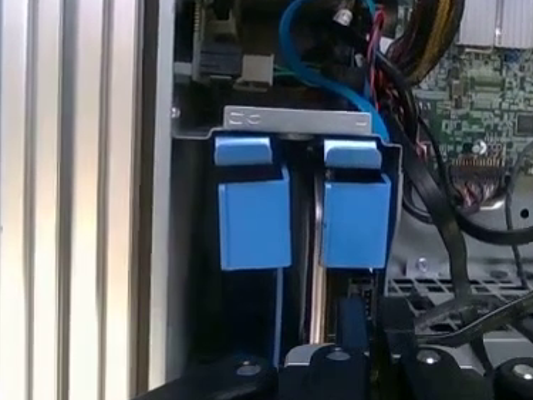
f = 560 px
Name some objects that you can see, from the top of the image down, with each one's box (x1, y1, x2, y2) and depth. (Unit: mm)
black cable: [385, 117, 470, 298], 207 mm
blue plastic drive caddy: [215, 135, 291, 270], 167 mm
blue plastic drive caddy: [321, 140, 392, 269], 170 mm
black cable: [402, 182, 434, 225], 312 mm

